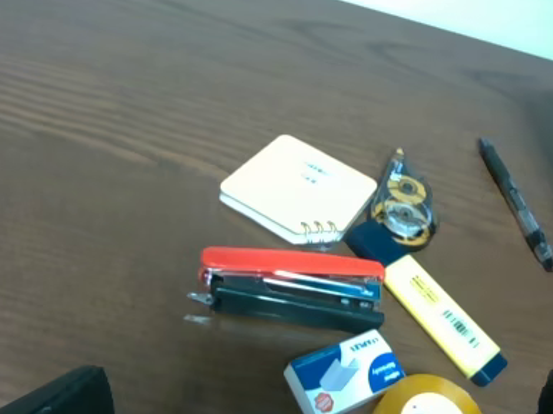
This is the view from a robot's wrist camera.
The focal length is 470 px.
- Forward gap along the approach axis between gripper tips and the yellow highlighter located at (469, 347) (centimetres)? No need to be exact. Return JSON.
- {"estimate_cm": 13}
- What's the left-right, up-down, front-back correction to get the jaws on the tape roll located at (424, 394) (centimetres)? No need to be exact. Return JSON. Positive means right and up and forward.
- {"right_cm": 5, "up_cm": -10, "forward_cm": 9}
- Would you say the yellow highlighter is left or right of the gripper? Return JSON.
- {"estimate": "right"}
